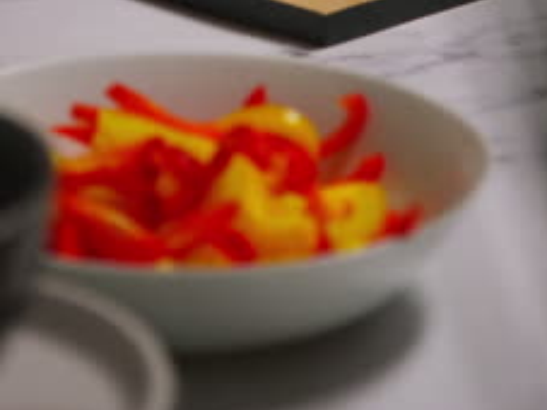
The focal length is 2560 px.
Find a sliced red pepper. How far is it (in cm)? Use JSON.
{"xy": [155, 109], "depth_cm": 98.5}
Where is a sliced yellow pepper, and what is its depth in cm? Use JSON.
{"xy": [145, 131], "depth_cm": 95.2}
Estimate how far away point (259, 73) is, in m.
1.016
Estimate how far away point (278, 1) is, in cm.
119.1
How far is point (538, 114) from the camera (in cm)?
110.5
